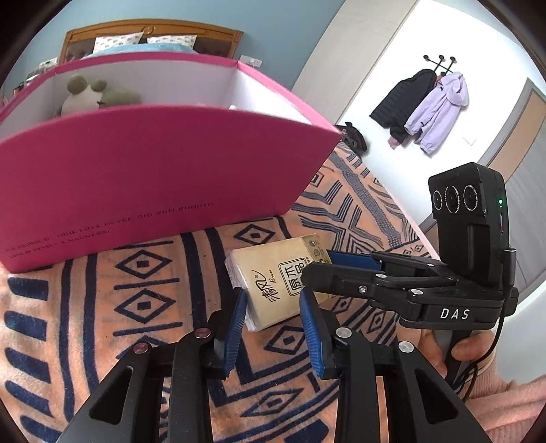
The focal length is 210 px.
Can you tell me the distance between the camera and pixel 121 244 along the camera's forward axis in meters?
0.126

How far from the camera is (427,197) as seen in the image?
1159mm

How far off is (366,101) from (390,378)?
1.956m

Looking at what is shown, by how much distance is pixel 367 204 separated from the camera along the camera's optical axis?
33.9 centimetres

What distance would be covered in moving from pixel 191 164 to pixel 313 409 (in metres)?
0.181

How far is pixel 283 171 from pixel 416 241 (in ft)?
1.118

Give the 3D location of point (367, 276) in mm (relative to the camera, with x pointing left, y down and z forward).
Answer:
(-54, 21, 114)

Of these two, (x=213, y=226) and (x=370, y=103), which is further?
(x=370, y=103)

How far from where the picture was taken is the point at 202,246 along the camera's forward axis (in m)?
0.161

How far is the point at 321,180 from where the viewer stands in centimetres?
31.1

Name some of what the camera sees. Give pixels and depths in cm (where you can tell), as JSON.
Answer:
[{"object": "tissue pack", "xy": [273, 286], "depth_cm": 12.8}, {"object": "patterned orange blanket", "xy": [102, 306], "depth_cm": 9.9}, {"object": "stuffed toy", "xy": [85, 95]}, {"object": "pink box", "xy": [153, 163], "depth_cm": 9.2}]

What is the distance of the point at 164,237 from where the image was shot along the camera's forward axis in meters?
0.150

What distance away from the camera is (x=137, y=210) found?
111 millimetres

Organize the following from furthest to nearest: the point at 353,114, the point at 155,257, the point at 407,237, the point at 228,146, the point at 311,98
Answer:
the point at 311,98, the point at 353,114, the point at 407,237, the point at 155,257, the point at 228,146

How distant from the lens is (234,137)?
108 millimetres

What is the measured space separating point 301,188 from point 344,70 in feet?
6.835

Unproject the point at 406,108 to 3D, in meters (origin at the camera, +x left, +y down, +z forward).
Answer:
(-0.918, -0.920, 1.034)

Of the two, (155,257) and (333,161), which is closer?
(155,257)
